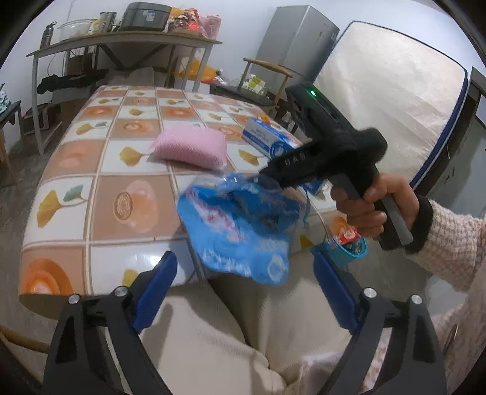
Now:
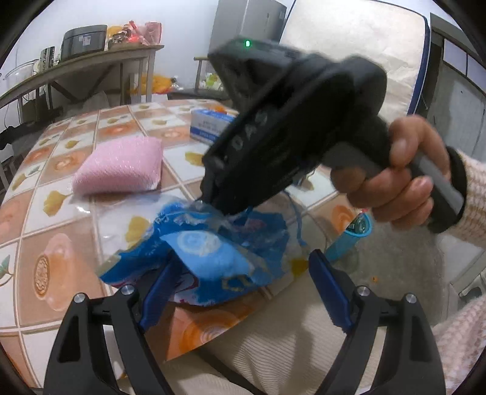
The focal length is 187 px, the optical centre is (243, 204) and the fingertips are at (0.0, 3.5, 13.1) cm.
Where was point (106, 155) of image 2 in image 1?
[183, 134]
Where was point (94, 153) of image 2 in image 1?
[169, 129]
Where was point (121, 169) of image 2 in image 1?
[201, 149]
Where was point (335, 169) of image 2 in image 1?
[334, 186]
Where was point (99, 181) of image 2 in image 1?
[181, 153]
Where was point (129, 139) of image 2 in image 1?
[194, 126]
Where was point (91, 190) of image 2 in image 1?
[171, 157]
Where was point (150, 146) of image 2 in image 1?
[219, 139]
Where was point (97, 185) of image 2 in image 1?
[178, 155]
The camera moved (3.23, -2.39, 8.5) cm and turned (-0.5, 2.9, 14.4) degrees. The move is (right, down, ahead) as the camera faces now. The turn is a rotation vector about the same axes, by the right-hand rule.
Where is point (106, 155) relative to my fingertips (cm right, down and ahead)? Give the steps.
Match in image 1: (183, 134)
Lens distortion: too large to triangulate
Depth ≈ 15.8 cm
Right of the camera ≈ -14.9 cm
Down from the camera ≈ -5.3 cm
Offset = (right, down, depth) − fingertips = (-14.9, -5.3, 15.8) − (0.0, 3.5, 13.1) = (-14.9, -8.8, 2.7) cm
Would closing now pinch that exact spot? no
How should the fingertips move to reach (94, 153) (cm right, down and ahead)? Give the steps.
Match in image 1: (169, 129)
Lens distortion: too large to triangulate
Depth ≈ 15.9 cm
Right of the camera ≈ -17.0 cm
Down from the camera ≈ -5.8 cm
Offset = (right, down, depth) − fingertips = (-17.0, -5.8, 15.9) − (0.0, 3.5, 13.1) = (-17.0, -9.3, 2.8) cm
Would closing now pinch that exact spot? no
